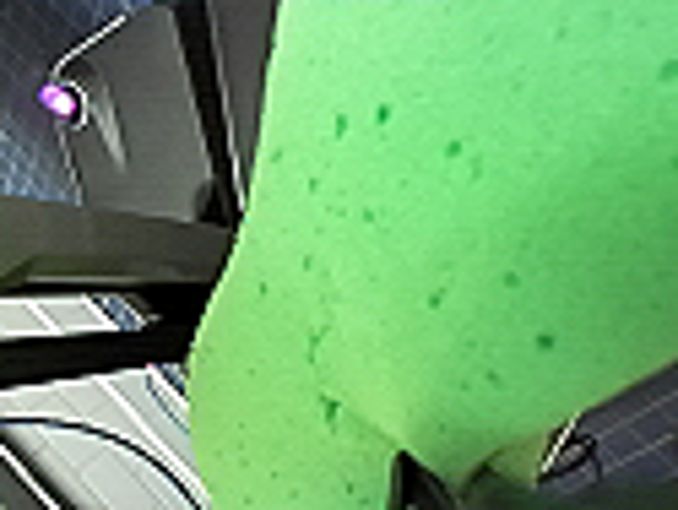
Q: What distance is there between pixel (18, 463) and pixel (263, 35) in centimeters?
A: 87.9 cm
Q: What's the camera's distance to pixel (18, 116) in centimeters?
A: 106.8 cm
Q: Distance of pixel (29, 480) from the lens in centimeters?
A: 86.3 cm
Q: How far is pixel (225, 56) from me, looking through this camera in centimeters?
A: 48.7 cm
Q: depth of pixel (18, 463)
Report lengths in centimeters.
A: 86.6 cm
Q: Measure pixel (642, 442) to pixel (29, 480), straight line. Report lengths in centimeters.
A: 101.1 cm
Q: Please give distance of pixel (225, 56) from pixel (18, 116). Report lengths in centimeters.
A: 83.9 cm
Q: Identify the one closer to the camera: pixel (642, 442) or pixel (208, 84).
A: pixel (208, 84)
